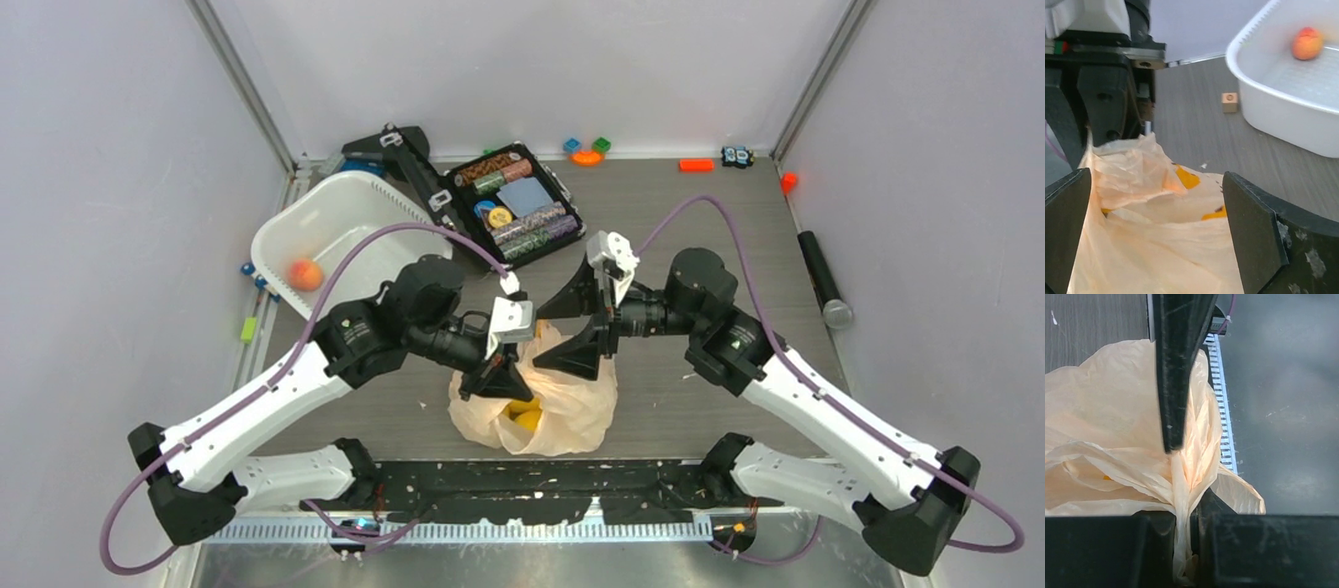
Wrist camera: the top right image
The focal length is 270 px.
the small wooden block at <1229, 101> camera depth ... 56 cm
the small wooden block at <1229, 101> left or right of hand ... Right
